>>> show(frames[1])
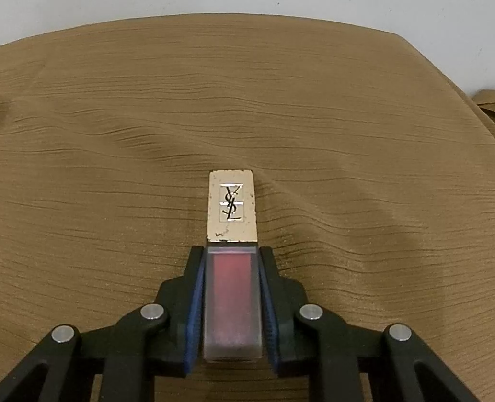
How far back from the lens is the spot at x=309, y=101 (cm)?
It's 23.0 centimetres away.
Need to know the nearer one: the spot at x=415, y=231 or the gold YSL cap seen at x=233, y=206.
Going with the gold YSL cap seen at x=233, y=206.
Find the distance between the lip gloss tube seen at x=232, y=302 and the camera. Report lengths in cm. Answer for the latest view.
Depth: 10.1 centimetres.
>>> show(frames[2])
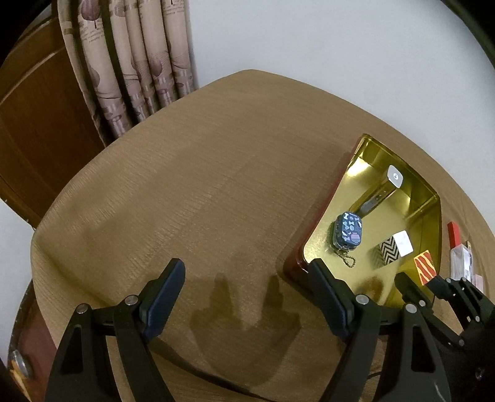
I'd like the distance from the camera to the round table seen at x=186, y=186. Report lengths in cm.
Close to 21.7 centimetres.
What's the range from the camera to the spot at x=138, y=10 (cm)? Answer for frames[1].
31.5 centimetres or so.
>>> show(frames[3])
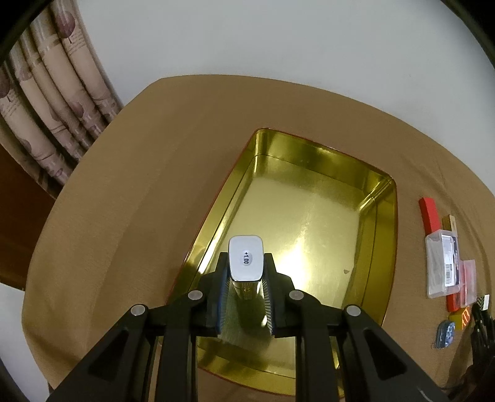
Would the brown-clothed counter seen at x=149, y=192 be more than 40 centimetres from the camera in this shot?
no
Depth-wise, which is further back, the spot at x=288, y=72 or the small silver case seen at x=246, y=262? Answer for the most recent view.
Farther: the spot at x=288, y=72
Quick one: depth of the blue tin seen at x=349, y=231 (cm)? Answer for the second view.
Roughly 16.7 centimetres from the viewpoint.
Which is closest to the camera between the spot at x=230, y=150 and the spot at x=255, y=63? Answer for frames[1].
Looks like the spot at x=230, y=150.
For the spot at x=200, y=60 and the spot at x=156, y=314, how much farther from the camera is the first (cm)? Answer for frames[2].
It's 47.4 centimetres farther away.
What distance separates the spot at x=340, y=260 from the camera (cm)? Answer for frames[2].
The camera is 17.2 centimetres from the spot at x=340, y=260.
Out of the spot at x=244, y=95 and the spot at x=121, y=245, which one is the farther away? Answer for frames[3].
Probably the spot at x=244, y=95.
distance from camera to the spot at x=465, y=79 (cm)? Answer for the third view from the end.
Roughly 43.5 centimetres.
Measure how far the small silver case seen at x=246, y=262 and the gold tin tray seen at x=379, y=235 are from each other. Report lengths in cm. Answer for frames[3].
Looks like 16.8 centimetres.
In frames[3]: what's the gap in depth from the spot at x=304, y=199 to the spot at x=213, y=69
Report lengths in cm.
Around 15.1 centimetres deeper.
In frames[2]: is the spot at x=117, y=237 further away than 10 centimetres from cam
yes
